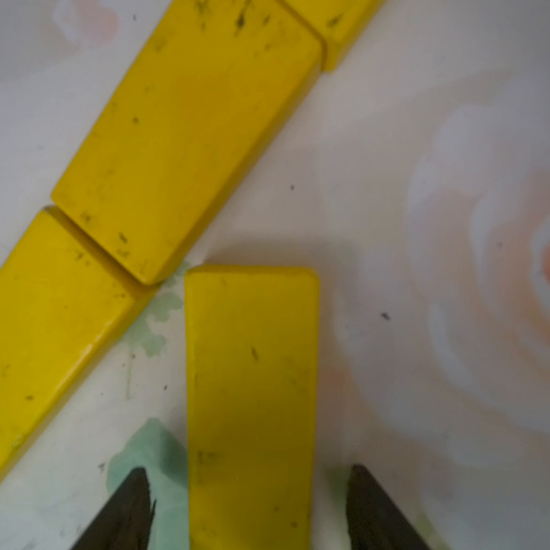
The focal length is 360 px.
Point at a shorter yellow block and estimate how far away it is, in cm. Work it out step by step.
Location: (226, 67)
Edge pixels: (126, 74), (249, 166)
Size in pixels = √((249 − 126)² + (166 − 74)²) = 154 px
True size ≈ 3.3 cm
Depth = focal length × true size ÷ size in pixels = 360 × 3.3 ÷ 154 = 7.7 cm
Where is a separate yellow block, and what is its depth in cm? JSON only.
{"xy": [61, 301], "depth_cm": 8.6}
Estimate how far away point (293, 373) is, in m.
0.077
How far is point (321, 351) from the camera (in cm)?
9.6
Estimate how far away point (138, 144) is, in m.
0.080
